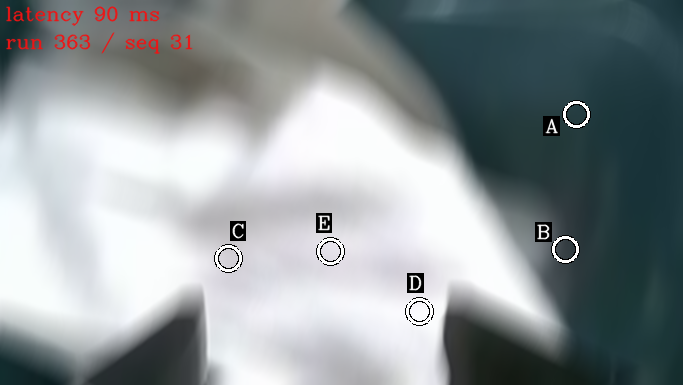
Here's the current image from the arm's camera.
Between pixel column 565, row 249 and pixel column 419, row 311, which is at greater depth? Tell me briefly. That would be pixel column 565, row 249.
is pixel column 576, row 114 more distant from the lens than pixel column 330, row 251 Yes
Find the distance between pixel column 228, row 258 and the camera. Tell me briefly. Somewhere near 0.154 metres.
